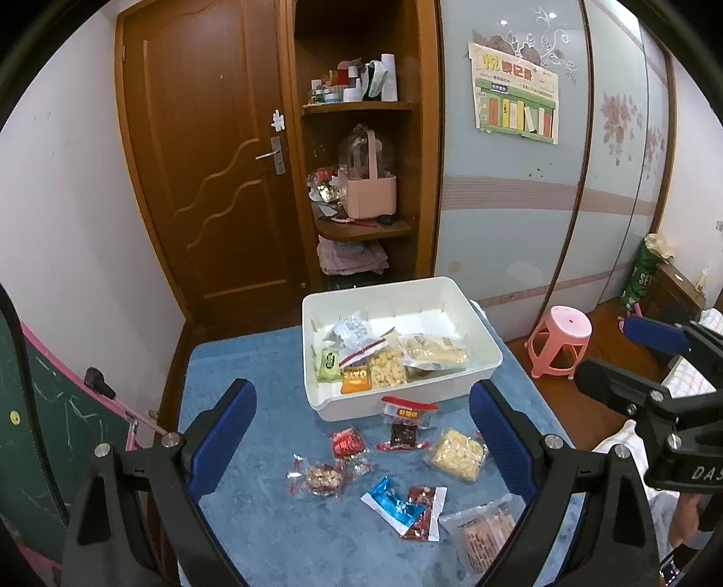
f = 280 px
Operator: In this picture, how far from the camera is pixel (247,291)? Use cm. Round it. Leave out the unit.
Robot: 155
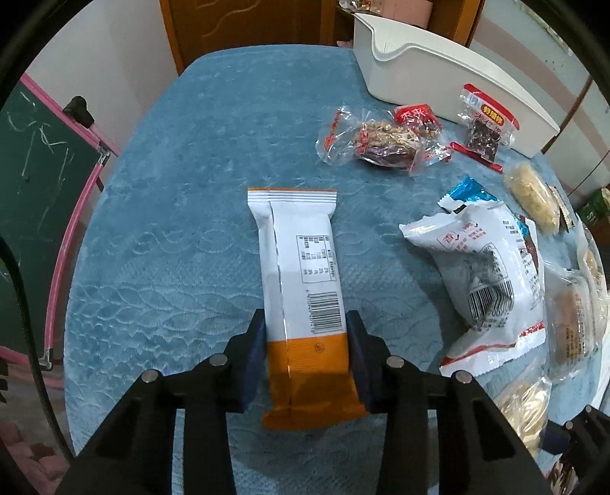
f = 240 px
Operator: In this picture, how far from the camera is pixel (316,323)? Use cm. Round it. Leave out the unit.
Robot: 10
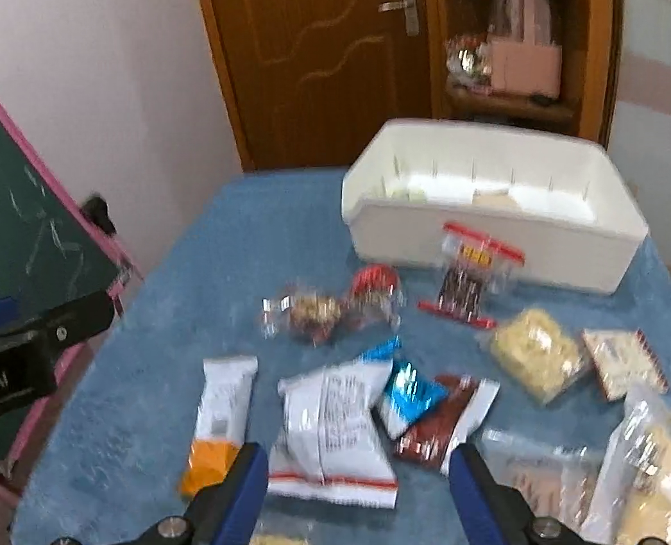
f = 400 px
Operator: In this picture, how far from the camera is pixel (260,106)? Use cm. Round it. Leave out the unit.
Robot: 156
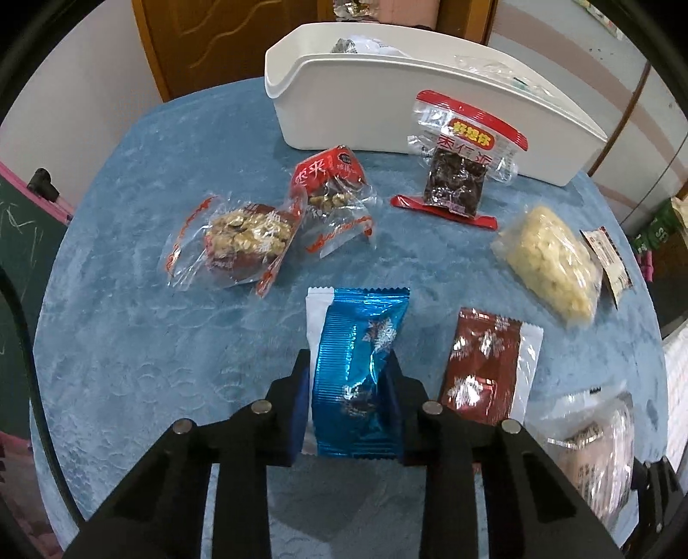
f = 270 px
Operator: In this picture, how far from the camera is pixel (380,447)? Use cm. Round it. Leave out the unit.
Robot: 9
